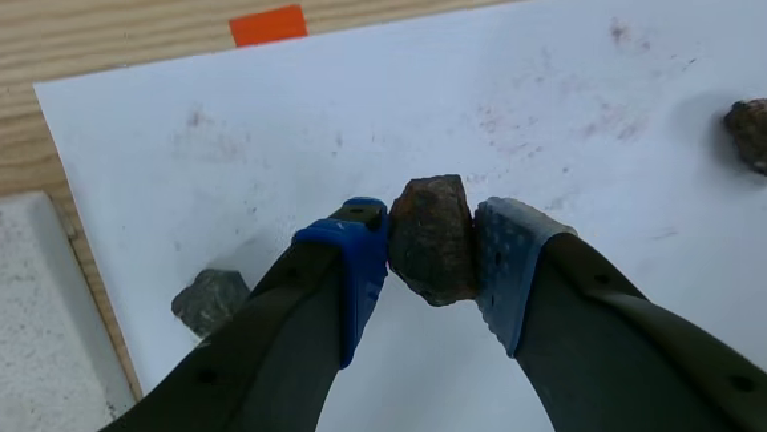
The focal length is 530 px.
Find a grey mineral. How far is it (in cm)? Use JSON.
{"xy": [210, 298], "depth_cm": 14.9}
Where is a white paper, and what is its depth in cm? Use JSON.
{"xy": [541, 69], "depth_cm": 14.8}
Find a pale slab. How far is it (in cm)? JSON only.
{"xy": [21, 336], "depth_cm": 15.7}
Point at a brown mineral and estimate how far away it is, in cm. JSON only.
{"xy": [431, 229], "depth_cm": 13.2}
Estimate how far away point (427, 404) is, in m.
0.184
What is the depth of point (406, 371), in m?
0.179
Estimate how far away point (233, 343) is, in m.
0.084
